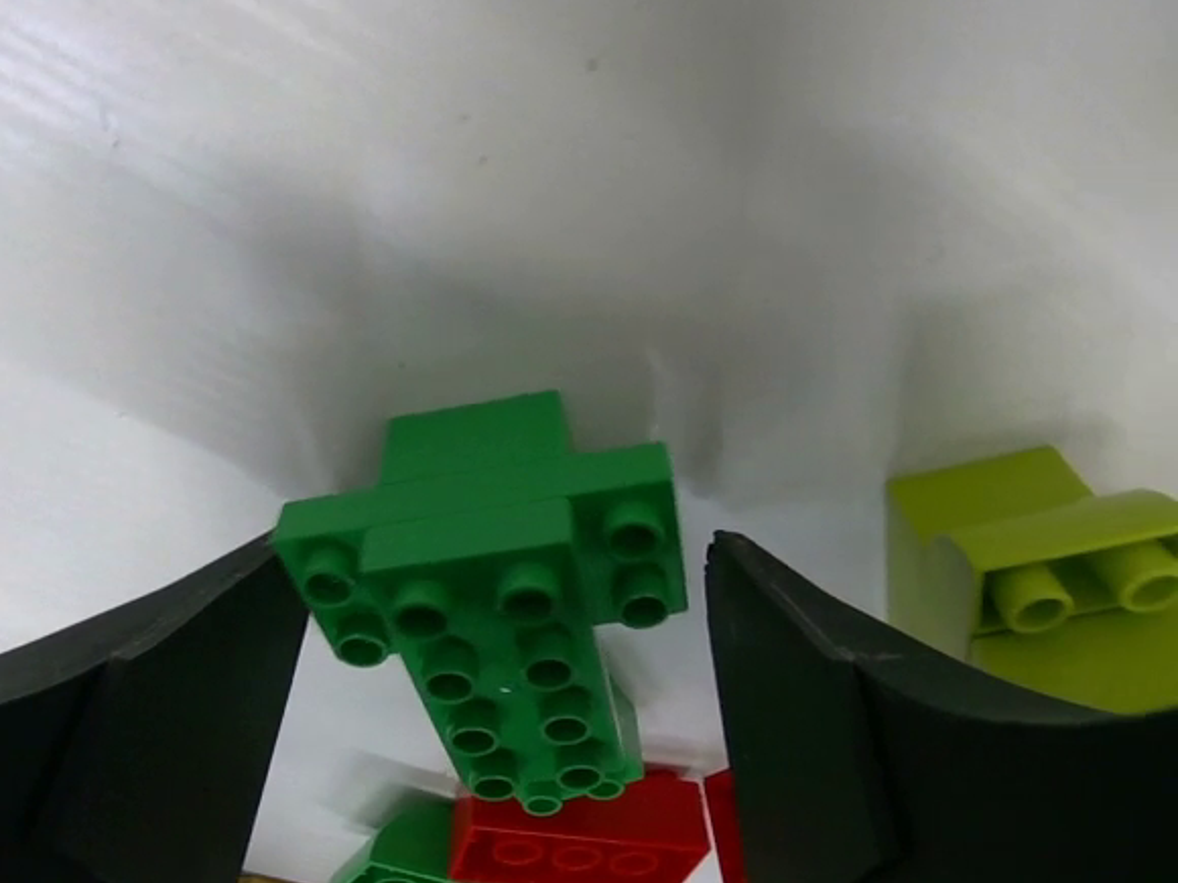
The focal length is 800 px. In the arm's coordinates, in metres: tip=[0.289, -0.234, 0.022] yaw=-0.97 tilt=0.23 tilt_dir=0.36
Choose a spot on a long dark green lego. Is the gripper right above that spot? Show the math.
Long dark green lego: at (395, 879)
Spot straight below the gripper: (495, 549)
Offset right in the picture ≈ -0.031 m
Offset up in the picture ≈ -0.117 m
Picture right, in the arm's axes = (cos(yaw), sin(yaw)) = (cos(-0.97), sin(-0.97)) = (0.565, -0.825)
Picture up, in the arm's axes = (-sin(yaw), cos(yaw)) = (0.825, 0.565)
Move = offset right · picture right + offset up · picture up = -0.031 · (0.565, -0.825) + (-0.117) · (0.825, 0.565) = (-0.114, -0.041) m
New position = tip + move = (0.289, -0.234) + (-0.114, -0.041) = (0.175, -0.275) m
Length of the move = √((-0.114)² + (-0.041)²) = 0.121 m
Lined up (within 0.02 m)? 0.121 ≥ 0.02, so no
